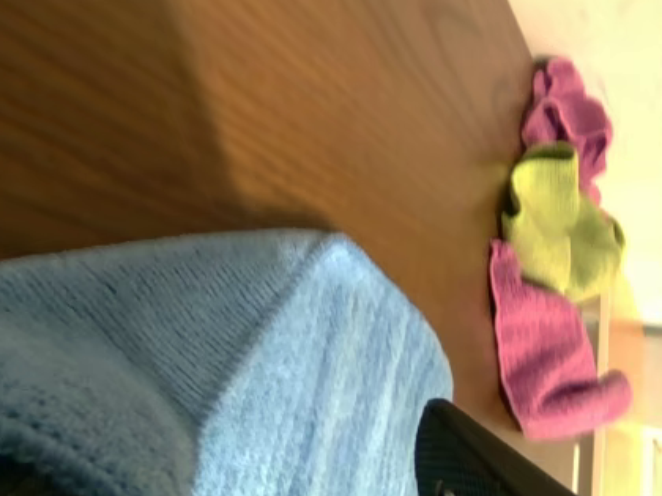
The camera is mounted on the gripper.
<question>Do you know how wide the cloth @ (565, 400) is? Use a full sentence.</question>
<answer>In reality, the cloth @ (565, 400) is 3.1 inches wide.</answer>
